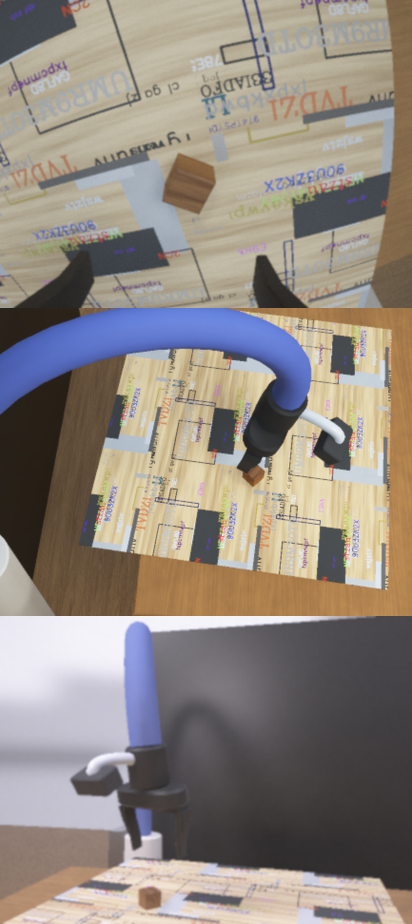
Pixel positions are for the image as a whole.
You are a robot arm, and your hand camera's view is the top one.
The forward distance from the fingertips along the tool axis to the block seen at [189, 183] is 45 millimeters.
